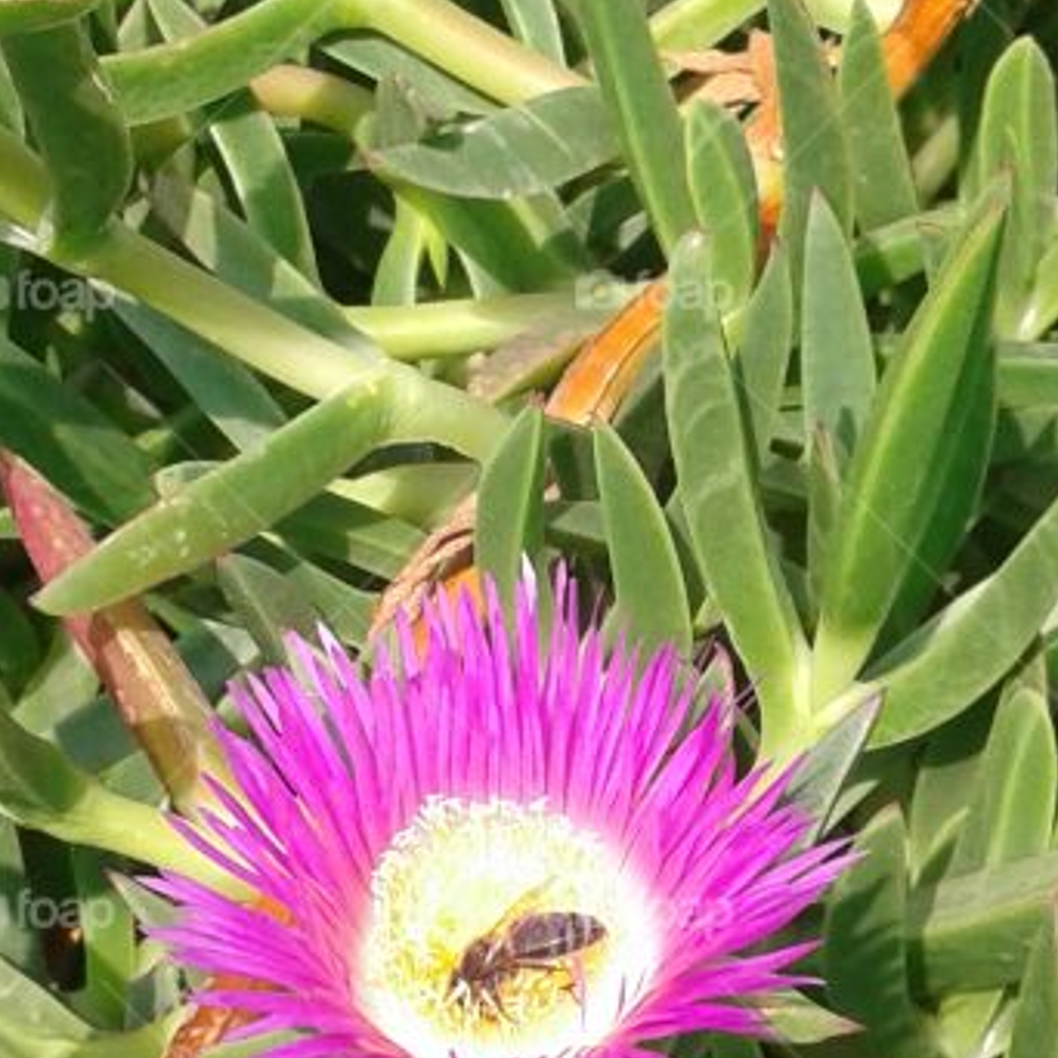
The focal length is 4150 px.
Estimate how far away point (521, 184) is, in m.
0.439
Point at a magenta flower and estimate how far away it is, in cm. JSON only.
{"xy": [484, 898], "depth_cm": 39.9}
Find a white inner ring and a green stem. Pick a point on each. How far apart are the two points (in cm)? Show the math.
White inner ring: pixel (471, 904), depth ≈ 40.1 cm
Green stem: pixel (283, 338), depth ≈ 42.9 cm
Gap in the image plane ≈ 6.1 cm
Depth gap = 42.9 - 40.1 = 2.8 cm
Straight-line distance = sqrt(gap in the image plane^2 + depth gap^2) = sqrt(6.1^2 + 2.8^2) = 6.7 cm
